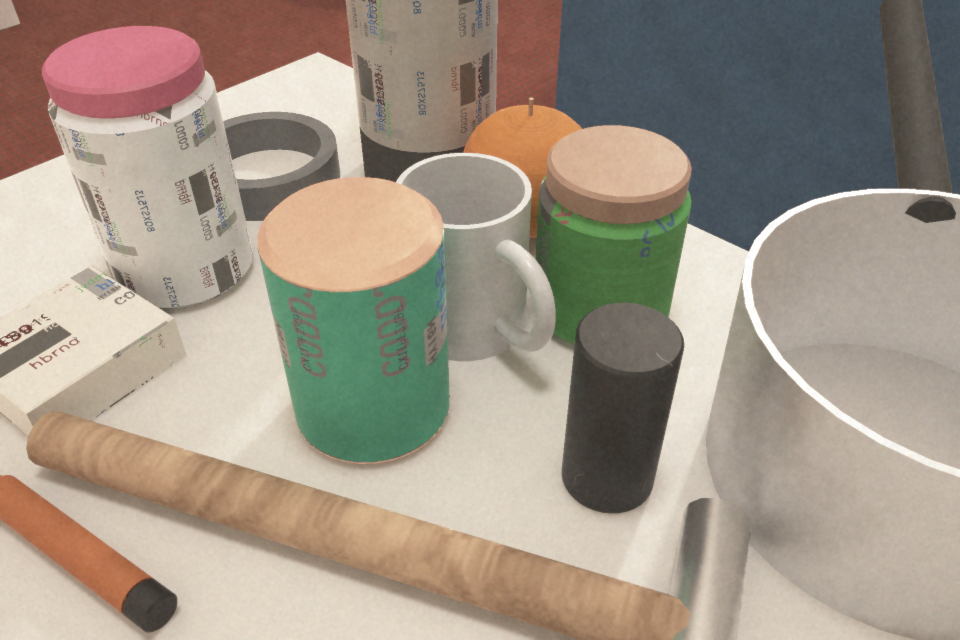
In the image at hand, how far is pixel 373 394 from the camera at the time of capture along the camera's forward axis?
347 millimetres

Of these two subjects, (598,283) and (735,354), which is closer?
(735,354)

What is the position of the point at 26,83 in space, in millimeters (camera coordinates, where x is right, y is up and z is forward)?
(-1182, 617, 2187)

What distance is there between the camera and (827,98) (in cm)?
78.3

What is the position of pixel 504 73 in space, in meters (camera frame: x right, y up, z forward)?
(0.065, 0.655, 2.228)

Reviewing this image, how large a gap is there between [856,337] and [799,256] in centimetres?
7.5

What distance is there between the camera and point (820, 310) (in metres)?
0.418

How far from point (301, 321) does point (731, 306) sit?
0.249 m

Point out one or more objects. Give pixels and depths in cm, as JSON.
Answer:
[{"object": "box", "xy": [81, 349], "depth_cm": 39.8}]

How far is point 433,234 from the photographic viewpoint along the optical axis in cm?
32.9

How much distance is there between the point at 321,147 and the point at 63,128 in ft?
0.588

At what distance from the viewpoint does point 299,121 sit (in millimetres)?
568

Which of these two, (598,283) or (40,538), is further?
(598,283)

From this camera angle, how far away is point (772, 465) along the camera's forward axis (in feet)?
1.040

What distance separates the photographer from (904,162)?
39.7 cm

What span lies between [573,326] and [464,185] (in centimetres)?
9.2

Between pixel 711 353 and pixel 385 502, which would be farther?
pixel 711 353

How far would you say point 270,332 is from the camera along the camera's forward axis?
44.7 cm
